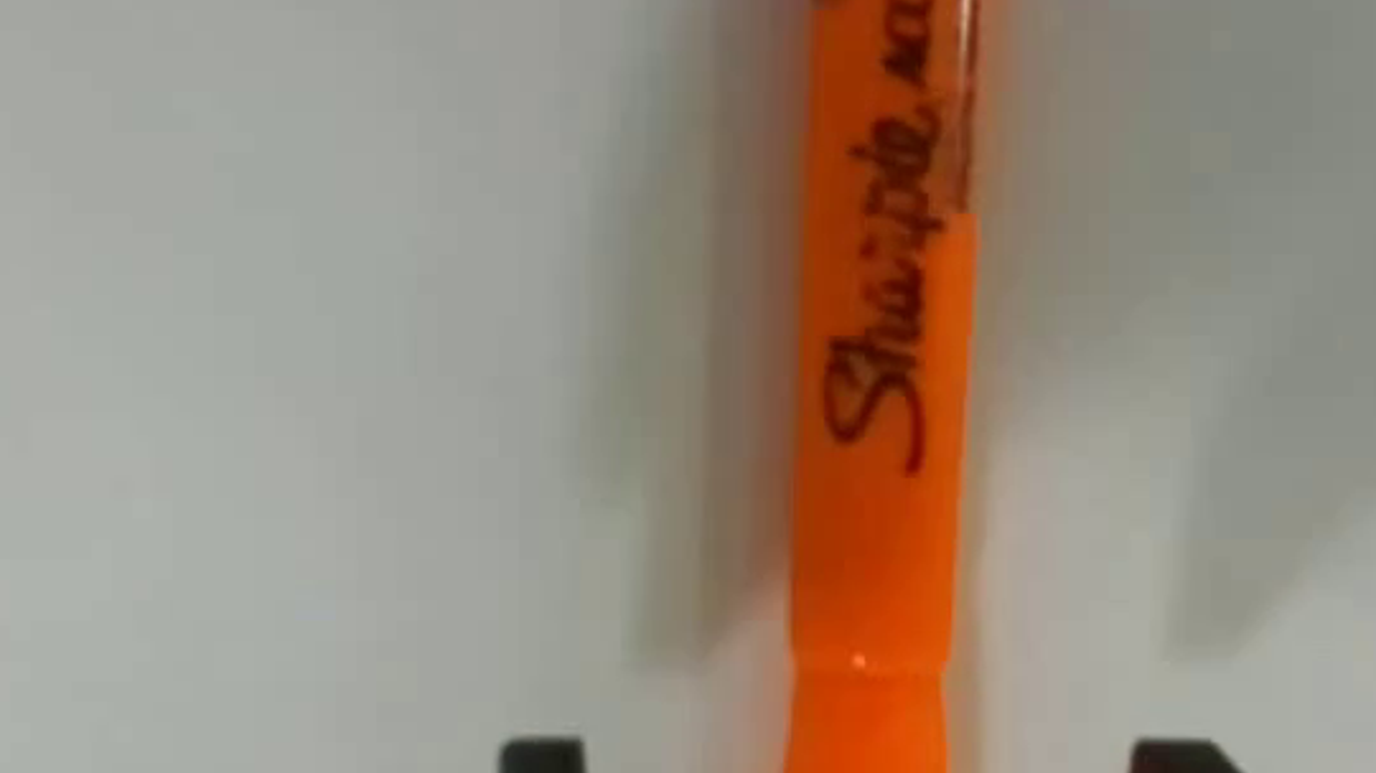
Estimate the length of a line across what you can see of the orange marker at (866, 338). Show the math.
Actual span ≈ 1.6 cm
Edges: (800, 335), (968, 343)
Apparent span = √((968 - 800)² + (343 - 335)²) = 168 px
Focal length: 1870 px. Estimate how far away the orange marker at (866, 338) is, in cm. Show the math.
Depth = focal length · actual span / apparent span = 1870 · 1.6 / 168 = 17.8 cm
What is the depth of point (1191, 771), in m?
0.16
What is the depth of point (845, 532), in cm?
18.3
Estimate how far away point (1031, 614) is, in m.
0.20
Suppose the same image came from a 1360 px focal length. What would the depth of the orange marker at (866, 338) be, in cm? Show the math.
Depth = focal length · actual span / apparent span = 1360 · 1.6 / 168 = 13.0 cm
